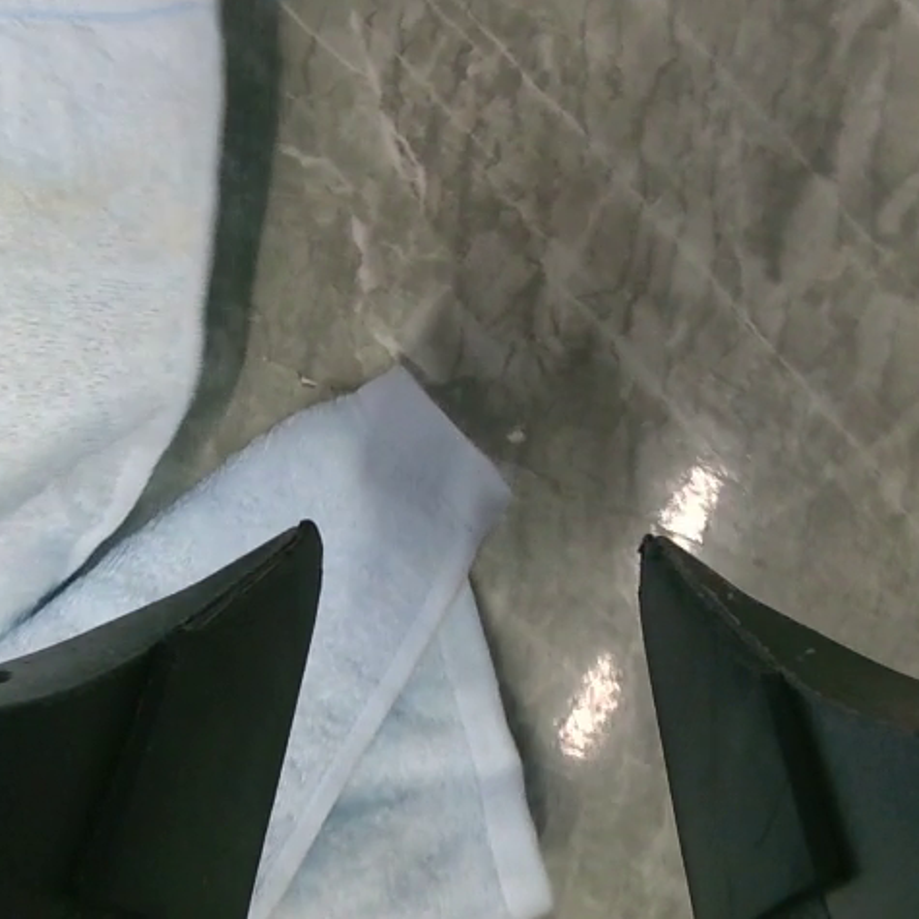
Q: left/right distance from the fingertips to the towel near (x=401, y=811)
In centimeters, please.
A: left 2.2 centimetres
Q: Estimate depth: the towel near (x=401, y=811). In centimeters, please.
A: roughly 20.2 centimetres
